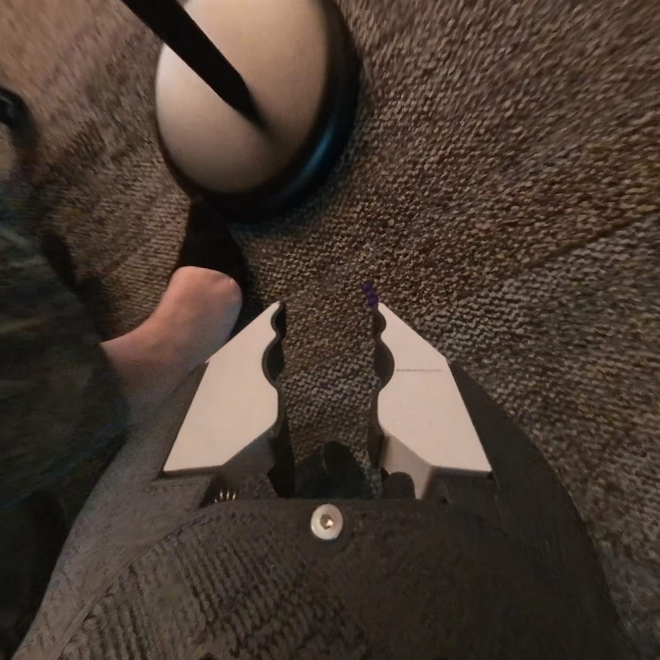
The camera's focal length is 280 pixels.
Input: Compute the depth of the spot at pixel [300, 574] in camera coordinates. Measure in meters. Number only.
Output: 0.044
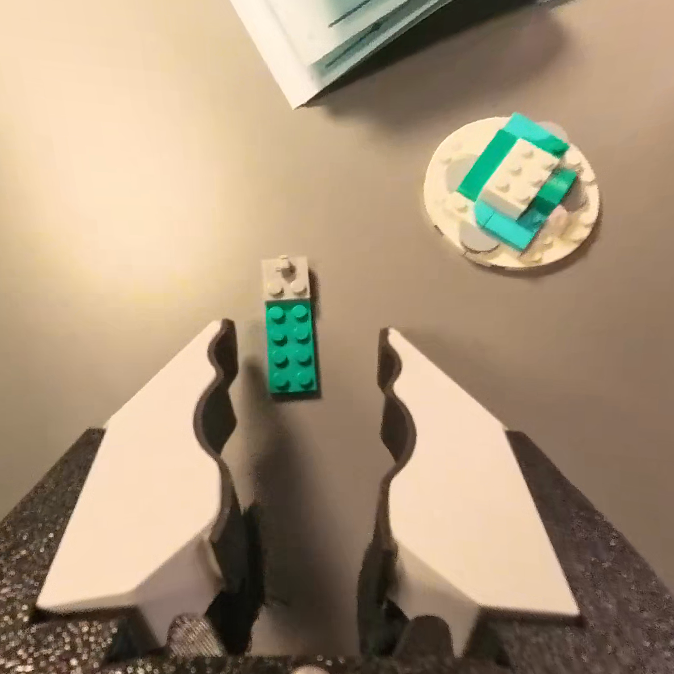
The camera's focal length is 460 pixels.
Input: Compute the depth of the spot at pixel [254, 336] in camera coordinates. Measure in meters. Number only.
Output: 0.162
